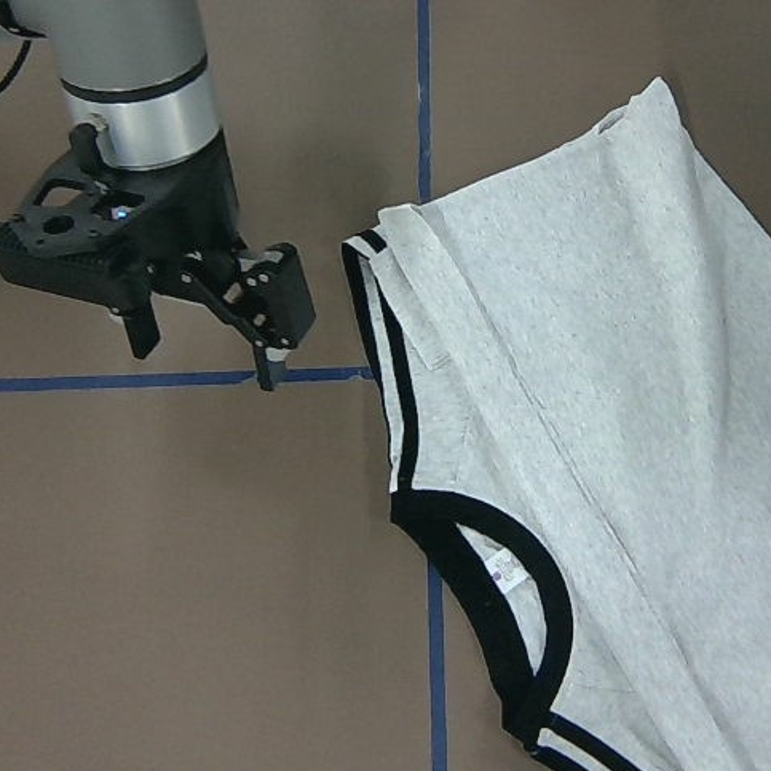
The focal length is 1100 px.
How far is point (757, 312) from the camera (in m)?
0.857
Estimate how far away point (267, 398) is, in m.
0.818
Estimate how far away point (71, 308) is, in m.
0.842
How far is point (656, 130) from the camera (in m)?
0.879
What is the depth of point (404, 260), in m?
0.848
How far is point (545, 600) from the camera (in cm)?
76.4
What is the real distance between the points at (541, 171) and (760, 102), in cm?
20.9
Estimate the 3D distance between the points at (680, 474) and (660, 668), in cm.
13.8
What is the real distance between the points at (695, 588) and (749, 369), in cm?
16.8
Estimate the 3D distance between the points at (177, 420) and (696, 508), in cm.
38.3
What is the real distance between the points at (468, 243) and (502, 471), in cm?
18.1
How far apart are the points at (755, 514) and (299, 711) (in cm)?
34.1
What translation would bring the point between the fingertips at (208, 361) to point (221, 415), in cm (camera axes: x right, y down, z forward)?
-1.9, 5.3, 10.6
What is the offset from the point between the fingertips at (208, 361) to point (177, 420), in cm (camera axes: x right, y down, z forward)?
-5.1, 5.6, 10.5
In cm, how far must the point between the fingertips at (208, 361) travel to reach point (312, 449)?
13.7
